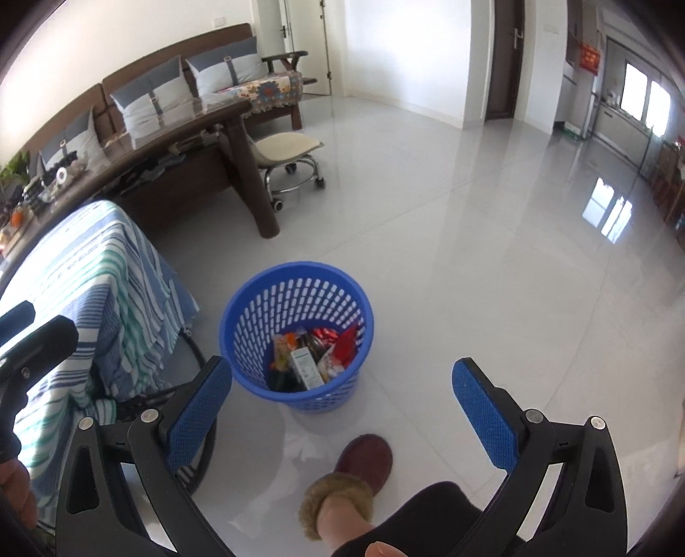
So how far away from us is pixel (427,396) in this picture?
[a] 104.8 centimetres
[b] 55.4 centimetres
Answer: b
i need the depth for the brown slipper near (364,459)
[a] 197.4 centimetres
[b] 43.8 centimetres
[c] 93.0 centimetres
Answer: b
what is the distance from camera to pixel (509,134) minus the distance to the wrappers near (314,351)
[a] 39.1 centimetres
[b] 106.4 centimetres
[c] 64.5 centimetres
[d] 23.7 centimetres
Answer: b
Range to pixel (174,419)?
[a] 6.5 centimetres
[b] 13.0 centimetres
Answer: a
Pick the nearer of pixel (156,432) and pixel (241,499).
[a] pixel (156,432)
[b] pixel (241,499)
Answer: a
